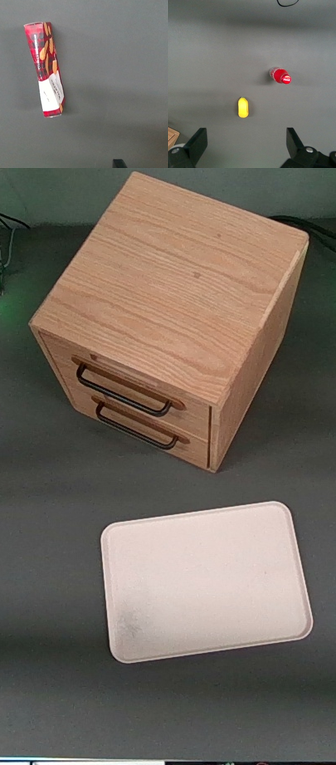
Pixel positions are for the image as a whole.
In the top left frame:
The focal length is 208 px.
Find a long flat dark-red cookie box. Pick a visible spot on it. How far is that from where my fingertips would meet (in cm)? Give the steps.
Where the fingertips would meet: at (50, 161), depth ≈ 16.3 cm
Long flat dark-red cookie box: at (46, 69), depth ≈ 47.1 cm
Forward = object depth - fingertip depth = 47.1 - 16.3 = 30.8 cm
Right of the fingertips ≈ -3.1 cm
Down from the fingertips ≈ -11.1 cm
Straight-line distance = √(forward² + right² + down²) = √(30.8² + (-3.1)² + (-11.1)²) = 32.9 cm
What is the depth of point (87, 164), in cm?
63.9
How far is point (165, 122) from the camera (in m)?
0.581
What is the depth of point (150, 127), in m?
0.589
